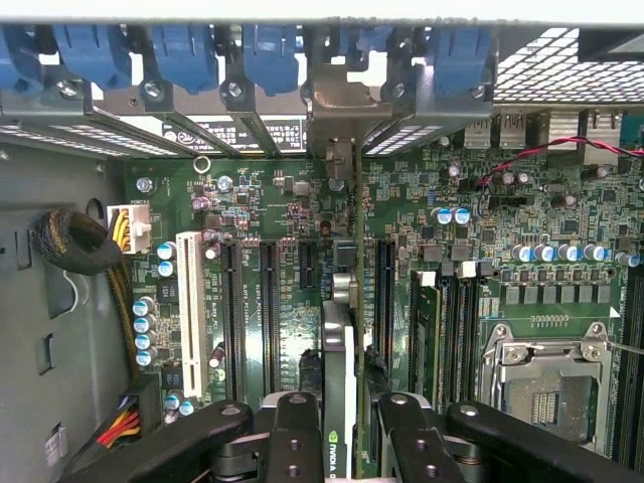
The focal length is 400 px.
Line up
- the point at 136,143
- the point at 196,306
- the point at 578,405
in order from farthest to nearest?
the point at 578,405, the point at 196,306, the point at 136,143

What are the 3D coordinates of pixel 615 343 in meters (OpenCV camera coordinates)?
(0.169, 0.056, 0.224)

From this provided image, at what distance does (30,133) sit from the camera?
120mm

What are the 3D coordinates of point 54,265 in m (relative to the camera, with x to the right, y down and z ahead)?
(-0.101, 0.007, 0.148)

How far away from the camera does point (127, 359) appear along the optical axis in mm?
216

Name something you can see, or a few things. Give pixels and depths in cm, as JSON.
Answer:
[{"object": "green motherboard", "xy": [564, 231], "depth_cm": 21.6}, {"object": "thin black-and-green gpu", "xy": [340, 382], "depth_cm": 14.0}]

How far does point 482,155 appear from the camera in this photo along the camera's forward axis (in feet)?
0.67

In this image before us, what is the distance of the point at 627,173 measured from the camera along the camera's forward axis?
0.703 feet

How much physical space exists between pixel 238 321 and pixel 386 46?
0.532 ft

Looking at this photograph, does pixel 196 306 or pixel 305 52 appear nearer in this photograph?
pixel 305 52

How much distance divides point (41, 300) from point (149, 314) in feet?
0.20

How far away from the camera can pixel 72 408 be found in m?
0.17

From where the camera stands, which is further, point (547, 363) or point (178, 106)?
point (547, 363)

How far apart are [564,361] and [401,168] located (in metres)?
0.14

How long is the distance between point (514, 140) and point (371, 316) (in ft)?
0.38

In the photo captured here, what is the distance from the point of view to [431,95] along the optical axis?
3.91 inches

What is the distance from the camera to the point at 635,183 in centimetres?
21.5

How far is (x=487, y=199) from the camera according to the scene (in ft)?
0.70
